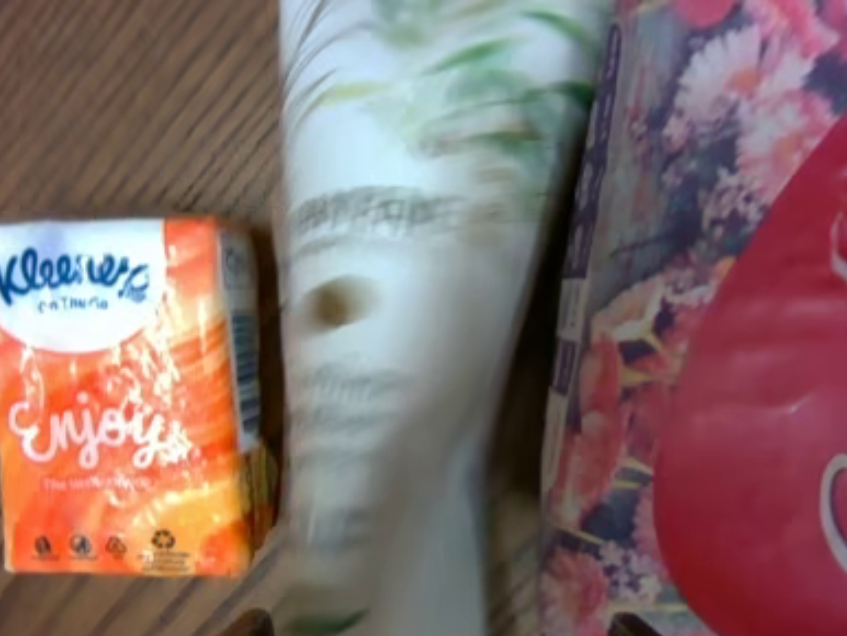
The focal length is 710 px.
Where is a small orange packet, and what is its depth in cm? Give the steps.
Pixel: (117, 297)
Edges: (106, 221), (138, 572)
Apparent size = √((138 - 106)² + (572 - 221)²) = 352 px
Actual size ≈ 7.2 cm
Depth = focal length · actual size / apparent size = 710 · 7.2 / 352 = 14.5 cm
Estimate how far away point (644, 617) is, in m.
0.108
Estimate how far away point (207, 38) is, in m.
0.157
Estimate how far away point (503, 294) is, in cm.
13.4
